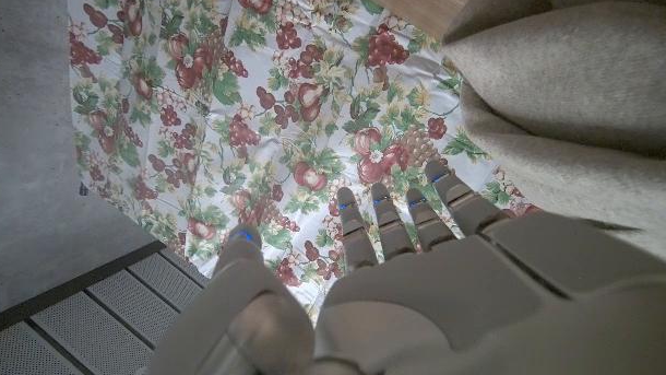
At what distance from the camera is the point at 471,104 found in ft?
0.820

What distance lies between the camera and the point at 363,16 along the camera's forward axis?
536 millimetres

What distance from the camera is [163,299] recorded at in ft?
4.110

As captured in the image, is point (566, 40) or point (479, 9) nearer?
point (566, 40)

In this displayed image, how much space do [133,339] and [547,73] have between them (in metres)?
1.546

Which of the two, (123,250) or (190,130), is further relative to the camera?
(123,250)

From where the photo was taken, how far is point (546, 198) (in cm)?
21.2

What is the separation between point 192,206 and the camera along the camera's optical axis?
0.718m

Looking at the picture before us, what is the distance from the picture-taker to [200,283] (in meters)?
1.415

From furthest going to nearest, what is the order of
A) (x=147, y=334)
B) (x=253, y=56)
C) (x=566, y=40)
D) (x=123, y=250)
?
(x=123, y=250) > (x=147, y=334) > (x=253, y=56) > (x=566, y=40)

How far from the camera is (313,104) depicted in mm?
591

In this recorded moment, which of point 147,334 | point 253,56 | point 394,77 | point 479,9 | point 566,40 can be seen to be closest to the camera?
point 566,40

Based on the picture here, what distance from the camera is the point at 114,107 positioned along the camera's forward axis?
74.9cm

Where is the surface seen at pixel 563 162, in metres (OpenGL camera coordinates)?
(0.138, 0.014, -0.143)

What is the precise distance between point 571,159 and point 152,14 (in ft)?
2.921

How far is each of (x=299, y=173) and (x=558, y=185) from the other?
0.523m

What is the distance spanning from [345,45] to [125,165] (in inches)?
29.98

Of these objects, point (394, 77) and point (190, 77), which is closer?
point (394, 77)

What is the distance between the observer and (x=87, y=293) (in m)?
1.120

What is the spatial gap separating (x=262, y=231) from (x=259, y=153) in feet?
0.649

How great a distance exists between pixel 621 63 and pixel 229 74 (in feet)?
2.237

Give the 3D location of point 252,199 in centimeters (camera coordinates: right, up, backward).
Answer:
(-22.2, -3.2, -66.9)

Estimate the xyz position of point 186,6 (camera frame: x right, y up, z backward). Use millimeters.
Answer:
(-367, 415, -625)
